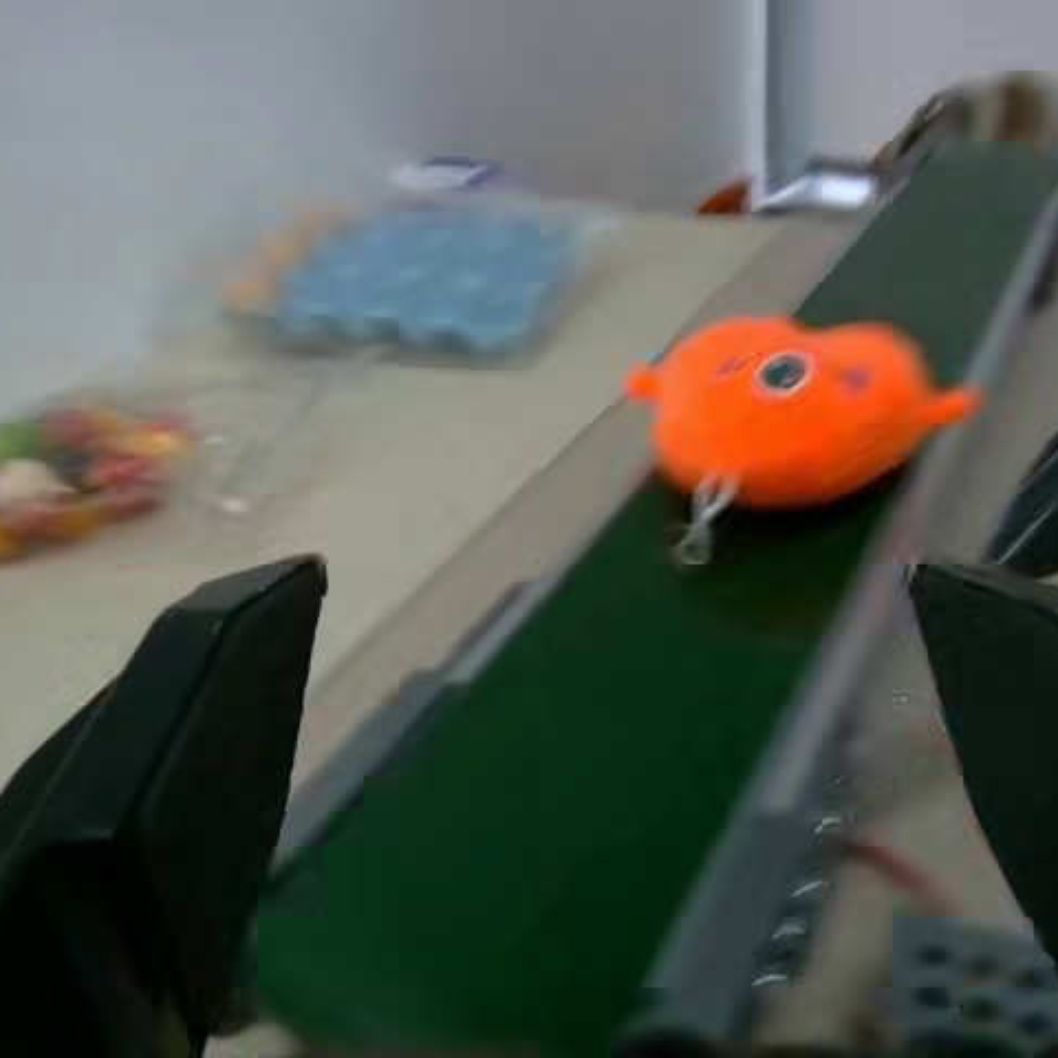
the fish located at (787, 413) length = 10.2 centimeters
